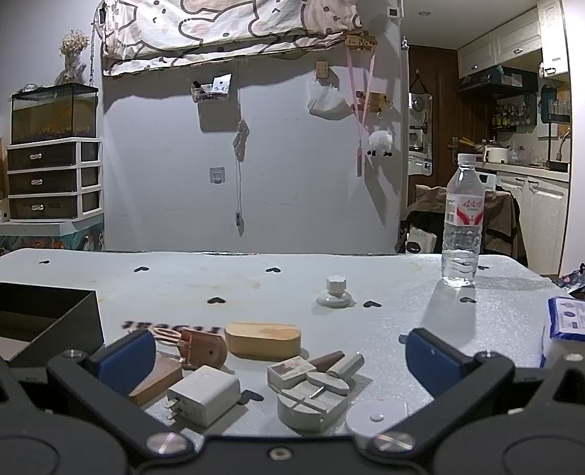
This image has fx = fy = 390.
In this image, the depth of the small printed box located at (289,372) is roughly 0.363 meters.
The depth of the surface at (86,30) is 1.264 meters.
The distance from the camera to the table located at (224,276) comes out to 0.703 meters.
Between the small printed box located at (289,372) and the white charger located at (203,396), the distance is 0.092 meters.
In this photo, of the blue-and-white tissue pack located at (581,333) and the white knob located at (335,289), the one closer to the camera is the blue-and-white tissue pack.
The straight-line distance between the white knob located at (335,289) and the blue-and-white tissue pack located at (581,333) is 0.357 meters.
